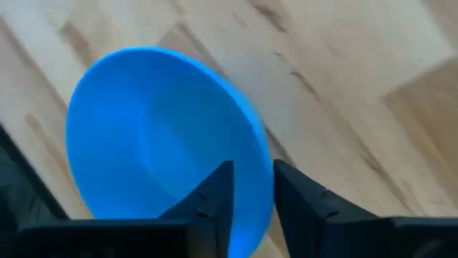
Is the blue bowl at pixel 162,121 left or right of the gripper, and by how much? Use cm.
left 5.2 centimeters
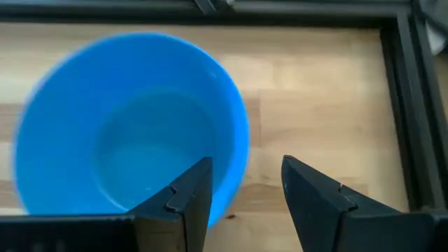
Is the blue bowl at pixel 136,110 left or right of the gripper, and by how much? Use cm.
left 7.5 centimeters
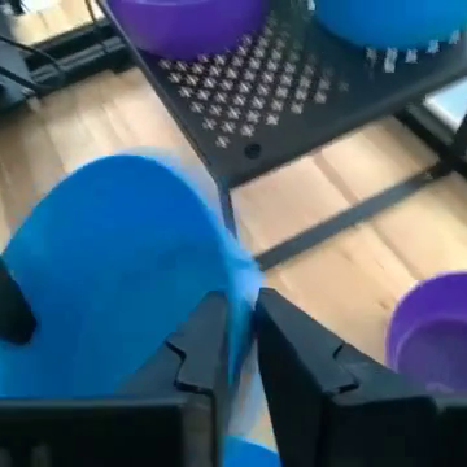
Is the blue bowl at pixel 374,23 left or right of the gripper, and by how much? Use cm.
right 8.4 centimeters
